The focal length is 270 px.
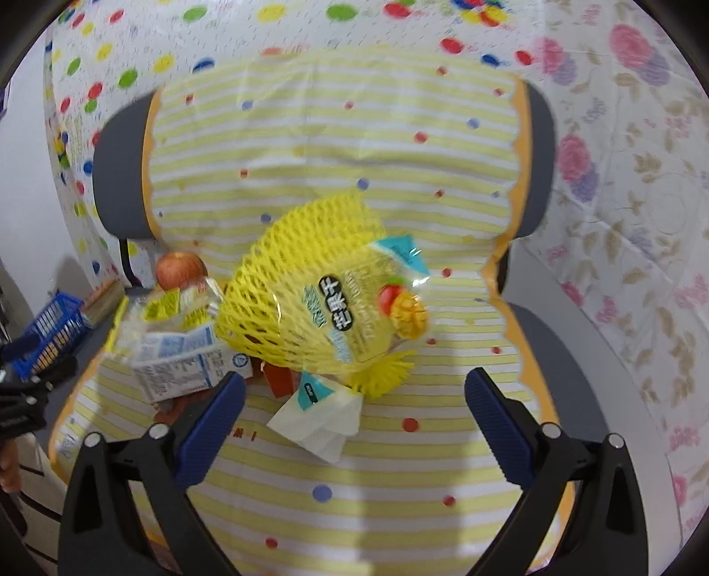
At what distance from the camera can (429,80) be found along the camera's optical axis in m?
0.254

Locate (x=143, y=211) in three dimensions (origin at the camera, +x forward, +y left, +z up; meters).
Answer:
(0.349, 0.361, 0.152)

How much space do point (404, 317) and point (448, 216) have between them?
0.201m

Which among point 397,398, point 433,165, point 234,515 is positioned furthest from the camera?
point 433,165

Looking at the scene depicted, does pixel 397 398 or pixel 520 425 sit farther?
pixel 397 398

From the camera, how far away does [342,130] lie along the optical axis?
285mm

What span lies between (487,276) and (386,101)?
0.974ft

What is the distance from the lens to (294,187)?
32.3cm

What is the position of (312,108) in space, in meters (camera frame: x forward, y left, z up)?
(0.270, 0.050, 0.231)

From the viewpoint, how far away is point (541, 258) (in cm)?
54.8

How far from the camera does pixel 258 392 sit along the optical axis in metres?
0.233

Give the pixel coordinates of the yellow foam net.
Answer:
(288, 301)

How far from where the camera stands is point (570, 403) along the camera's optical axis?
0.210 m

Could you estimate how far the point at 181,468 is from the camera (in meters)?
0.056

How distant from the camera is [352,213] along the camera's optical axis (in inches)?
9.45

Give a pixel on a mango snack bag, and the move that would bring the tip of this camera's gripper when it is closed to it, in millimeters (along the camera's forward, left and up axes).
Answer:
(381, 310), offset (87, -21, 28)

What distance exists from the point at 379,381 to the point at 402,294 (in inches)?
3.00

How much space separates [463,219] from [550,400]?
25.7 cm

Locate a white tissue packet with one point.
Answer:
[319, 421]

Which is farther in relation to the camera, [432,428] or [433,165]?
[433,165]
